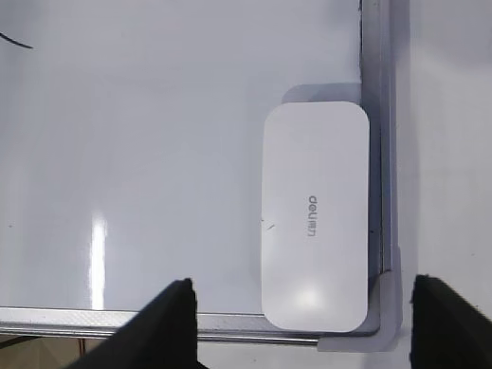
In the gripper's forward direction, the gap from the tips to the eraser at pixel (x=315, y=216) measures 14 centimetres.
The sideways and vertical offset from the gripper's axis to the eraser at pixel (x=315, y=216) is 1 centimetre to the right and 4 centimetres down.
